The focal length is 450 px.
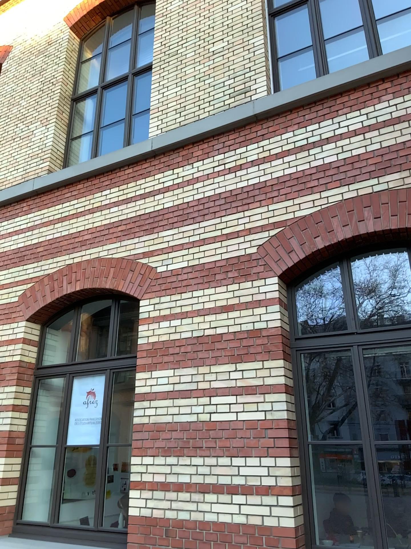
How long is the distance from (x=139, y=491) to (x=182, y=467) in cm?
50

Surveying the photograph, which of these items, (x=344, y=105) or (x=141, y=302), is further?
(x=141, y=302)

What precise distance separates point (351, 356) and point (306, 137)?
2.20m

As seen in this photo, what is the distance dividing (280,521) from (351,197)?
2.78m

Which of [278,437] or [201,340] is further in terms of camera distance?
[201,340]

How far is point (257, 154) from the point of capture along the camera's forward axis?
4797 mm

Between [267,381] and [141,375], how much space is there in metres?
1.36

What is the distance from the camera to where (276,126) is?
480cm

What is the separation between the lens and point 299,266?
4266 millimetres

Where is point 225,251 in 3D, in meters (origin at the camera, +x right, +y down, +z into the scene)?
(0.20, -0.18, 4.59)

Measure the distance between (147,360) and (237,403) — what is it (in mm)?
1099

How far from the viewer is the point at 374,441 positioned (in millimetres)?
3598

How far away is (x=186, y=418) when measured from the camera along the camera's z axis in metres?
4.19

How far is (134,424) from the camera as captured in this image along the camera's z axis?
4406mm

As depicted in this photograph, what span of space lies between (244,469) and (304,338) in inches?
48.9

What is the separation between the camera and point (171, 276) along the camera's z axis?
4797 mm

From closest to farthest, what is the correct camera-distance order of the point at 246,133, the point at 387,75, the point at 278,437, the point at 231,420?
the point at 278,437 → the point at 231,420 → the point at 387,75 → the point at 246,133

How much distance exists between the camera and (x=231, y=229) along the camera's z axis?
4.64 meters

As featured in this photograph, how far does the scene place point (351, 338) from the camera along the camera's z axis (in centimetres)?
396

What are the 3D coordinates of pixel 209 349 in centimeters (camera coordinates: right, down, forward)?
(5, 76, 430)

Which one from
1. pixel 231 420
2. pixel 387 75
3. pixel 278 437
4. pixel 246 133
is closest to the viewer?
pixel 278 437

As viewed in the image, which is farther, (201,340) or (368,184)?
(201,340)

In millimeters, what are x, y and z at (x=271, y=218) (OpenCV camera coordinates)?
(660, -490, 4461)
